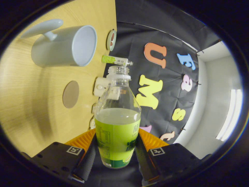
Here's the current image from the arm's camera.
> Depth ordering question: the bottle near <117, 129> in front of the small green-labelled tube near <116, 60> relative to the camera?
Yes.
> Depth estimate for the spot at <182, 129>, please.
Roughly 109 centimetres.
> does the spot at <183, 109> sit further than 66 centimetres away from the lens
Yes.
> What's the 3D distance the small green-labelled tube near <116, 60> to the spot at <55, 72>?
Roughly 40 centimetres.
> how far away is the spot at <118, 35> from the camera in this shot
Roughly 67 centimetres.
